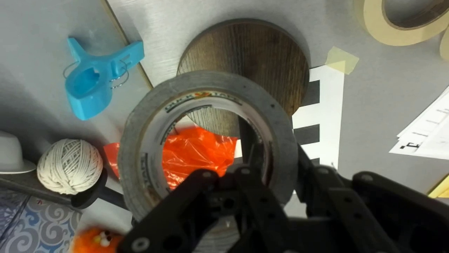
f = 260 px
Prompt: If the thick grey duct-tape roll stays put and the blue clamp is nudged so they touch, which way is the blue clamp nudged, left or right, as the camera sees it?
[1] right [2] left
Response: [1] right

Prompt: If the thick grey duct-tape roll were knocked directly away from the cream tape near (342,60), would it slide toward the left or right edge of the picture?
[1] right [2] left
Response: [2] left

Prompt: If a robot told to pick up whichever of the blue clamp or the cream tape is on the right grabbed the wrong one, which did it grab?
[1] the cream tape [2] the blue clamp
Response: [2] the blue clamp

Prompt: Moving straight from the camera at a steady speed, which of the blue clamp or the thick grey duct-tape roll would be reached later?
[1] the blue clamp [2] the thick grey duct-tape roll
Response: [1] the blue clamp

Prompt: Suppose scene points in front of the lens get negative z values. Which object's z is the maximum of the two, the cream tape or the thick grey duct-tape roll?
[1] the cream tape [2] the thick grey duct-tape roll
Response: [2] the thick grey duct-tape roll

